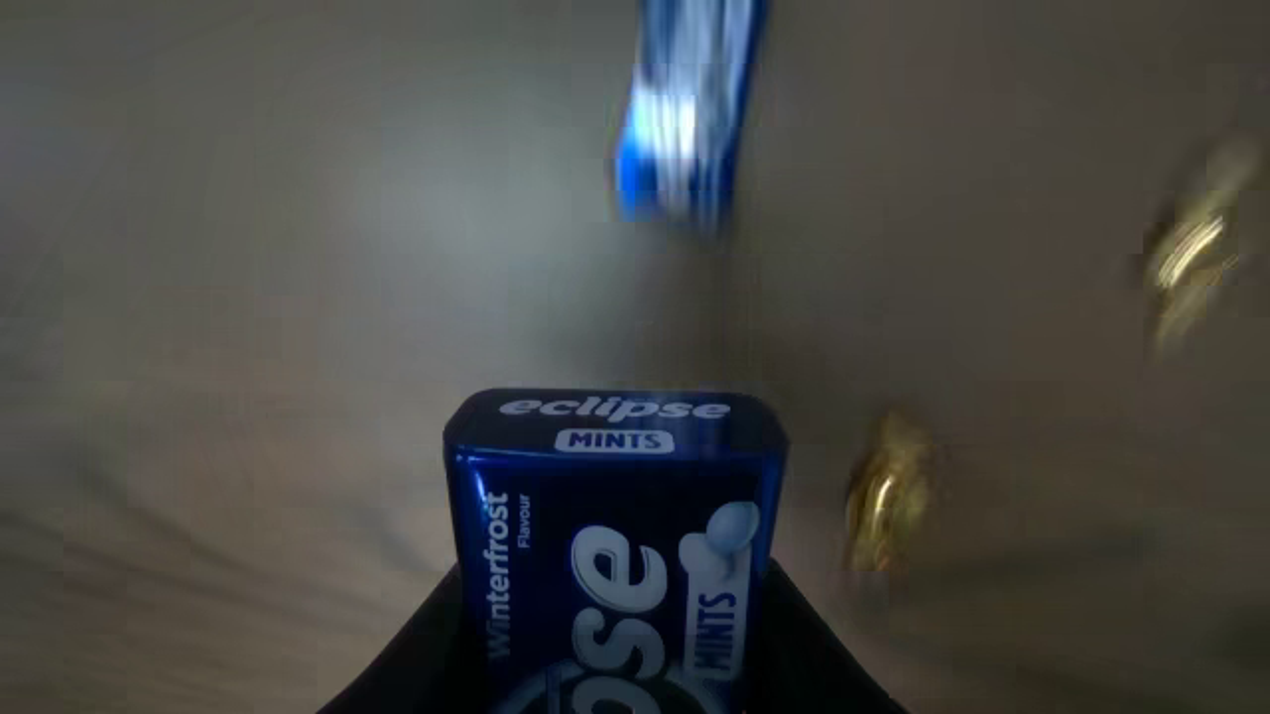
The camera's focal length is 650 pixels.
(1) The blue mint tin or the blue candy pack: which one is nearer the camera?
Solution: Comparing the blue mint tin with the blue candy pack, the nearer to the camera is the blue mint tin.
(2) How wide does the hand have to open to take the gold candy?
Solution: The physical width of the gold candy comes out to 0.028 m.
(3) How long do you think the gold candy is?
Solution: Lengthwise, the gold candy comes in at around 0.059 m.
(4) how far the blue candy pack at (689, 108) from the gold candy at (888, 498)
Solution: Measured in 3D, the distance from the blue candy pack to the gold candy is 0.157 m.
